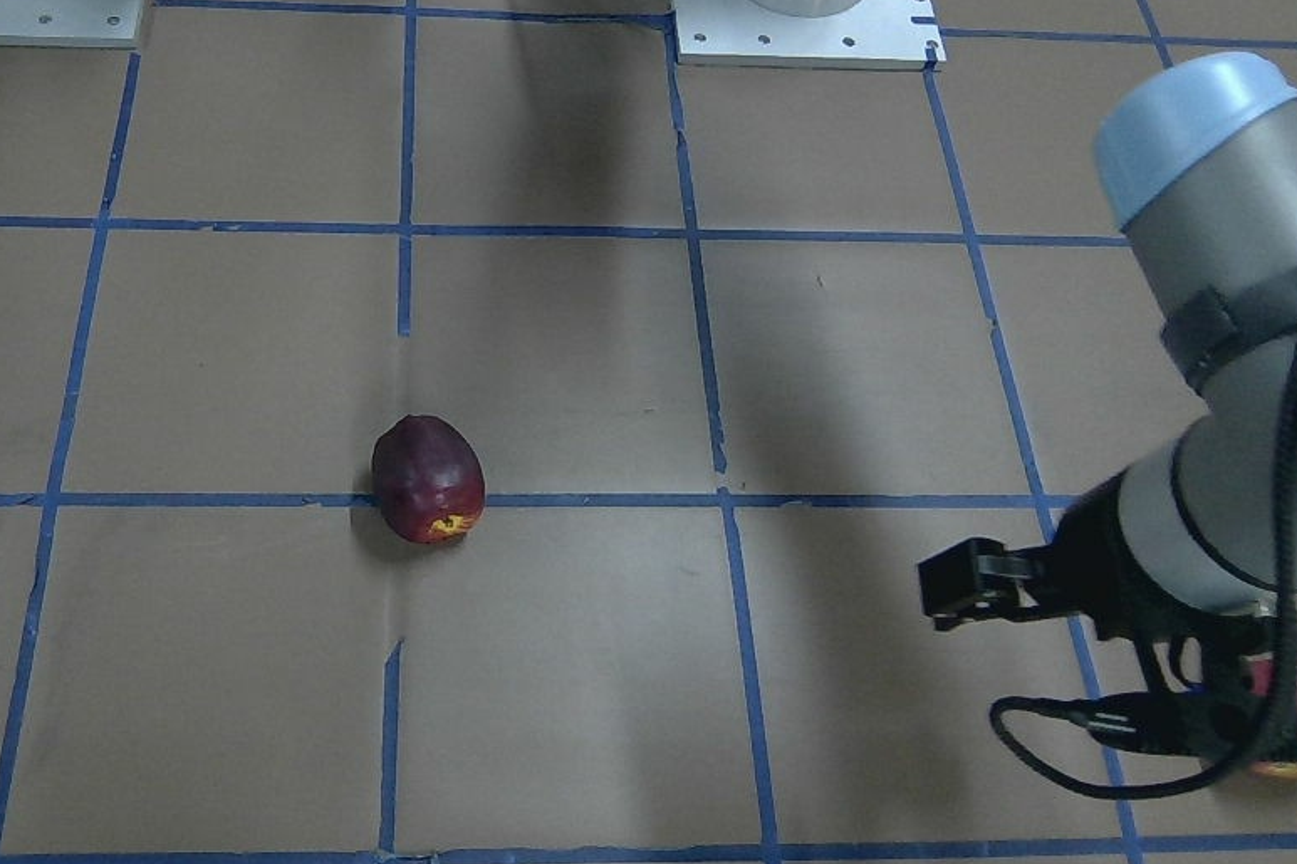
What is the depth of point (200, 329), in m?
0.916
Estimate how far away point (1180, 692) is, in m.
0.484
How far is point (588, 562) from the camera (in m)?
0.833
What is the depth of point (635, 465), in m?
0.873
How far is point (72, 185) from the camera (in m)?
0.981
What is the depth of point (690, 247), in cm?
98.0
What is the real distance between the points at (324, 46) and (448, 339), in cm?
32.4
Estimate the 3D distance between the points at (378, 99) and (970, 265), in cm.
52.7
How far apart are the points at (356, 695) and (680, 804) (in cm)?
22.3
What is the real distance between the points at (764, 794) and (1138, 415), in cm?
42.9
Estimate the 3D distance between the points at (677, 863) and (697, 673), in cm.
12.1
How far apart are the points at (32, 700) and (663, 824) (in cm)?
42.0
